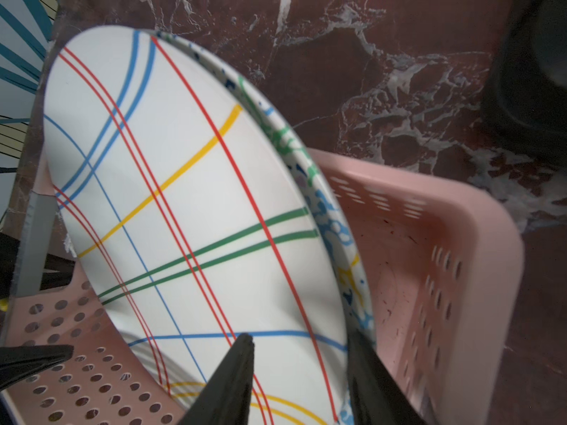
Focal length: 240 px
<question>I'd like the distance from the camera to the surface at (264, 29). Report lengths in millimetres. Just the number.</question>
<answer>213</answer>
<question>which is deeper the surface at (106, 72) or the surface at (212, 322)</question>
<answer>surface at (212, 322)</answer>
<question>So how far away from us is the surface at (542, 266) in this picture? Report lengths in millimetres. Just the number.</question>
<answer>116</answer>
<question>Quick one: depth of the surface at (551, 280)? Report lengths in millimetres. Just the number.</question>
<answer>114</answer>
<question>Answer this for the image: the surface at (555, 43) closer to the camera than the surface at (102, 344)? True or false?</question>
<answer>True</answer>
